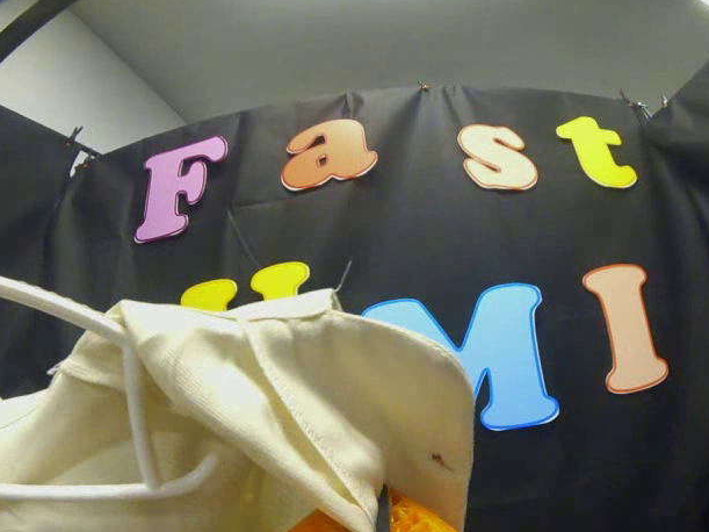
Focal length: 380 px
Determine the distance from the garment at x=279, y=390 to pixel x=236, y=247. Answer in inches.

roughly 25.9 inches

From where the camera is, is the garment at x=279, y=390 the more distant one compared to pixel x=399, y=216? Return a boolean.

false

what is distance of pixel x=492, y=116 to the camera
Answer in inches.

roughly 32.5 inches

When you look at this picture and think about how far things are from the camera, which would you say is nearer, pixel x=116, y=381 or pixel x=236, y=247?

pixel x=116, y=381

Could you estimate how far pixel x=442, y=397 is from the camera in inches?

roughly 4.7 inches

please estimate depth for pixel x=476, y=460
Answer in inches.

roughly 20.7 inches

